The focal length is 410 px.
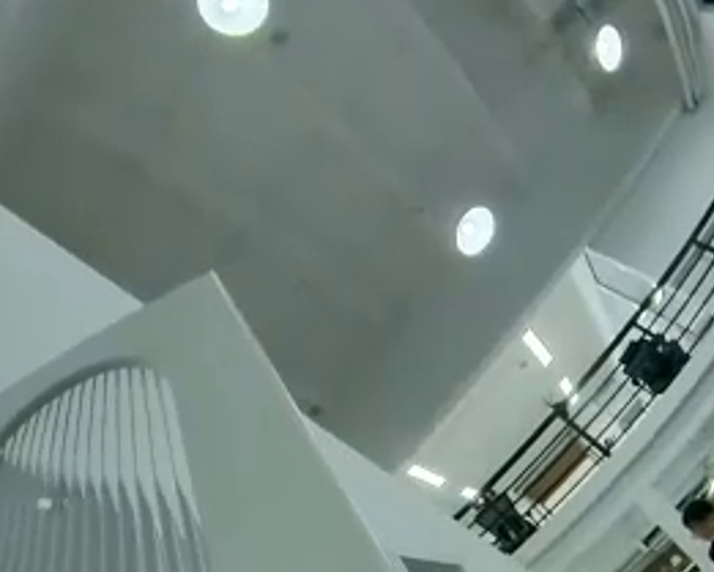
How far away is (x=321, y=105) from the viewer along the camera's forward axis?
4.536 m

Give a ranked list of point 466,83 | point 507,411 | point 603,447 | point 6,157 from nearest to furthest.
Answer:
point 6,157 < point 603,447 < point 466,83 < point 507,411

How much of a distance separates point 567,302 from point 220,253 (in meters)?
4.989

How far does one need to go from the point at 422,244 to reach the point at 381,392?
7.035 ft

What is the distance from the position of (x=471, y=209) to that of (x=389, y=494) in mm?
4274

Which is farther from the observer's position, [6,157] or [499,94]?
[499,94]

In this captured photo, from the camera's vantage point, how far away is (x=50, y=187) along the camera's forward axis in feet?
11.551

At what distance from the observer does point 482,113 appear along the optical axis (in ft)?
17.453

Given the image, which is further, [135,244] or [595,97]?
[595,97]

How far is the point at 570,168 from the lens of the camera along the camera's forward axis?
19.740 feet

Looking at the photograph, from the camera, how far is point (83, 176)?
3.659m

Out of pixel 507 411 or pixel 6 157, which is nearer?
pixel 6 157

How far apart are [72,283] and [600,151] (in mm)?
6996

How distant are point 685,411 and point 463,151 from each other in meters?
3.850

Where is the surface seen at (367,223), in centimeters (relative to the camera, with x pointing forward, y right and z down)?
(514.2, 13.4, -76.2)

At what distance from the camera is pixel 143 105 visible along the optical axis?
3.755 m

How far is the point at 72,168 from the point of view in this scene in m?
3.584

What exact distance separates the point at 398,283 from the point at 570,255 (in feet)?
9.173

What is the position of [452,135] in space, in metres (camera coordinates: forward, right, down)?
(5.245, 1.182, -1.881)

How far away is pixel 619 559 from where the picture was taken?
13.054ft

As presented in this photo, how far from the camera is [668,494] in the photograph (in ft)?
10.559

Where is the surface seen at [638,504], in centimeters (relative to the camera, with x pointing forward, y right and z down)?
(331.6, 285.3, 194.4)

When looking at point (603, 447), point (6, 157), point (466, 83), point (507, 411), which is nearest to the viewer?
point (6, 157)
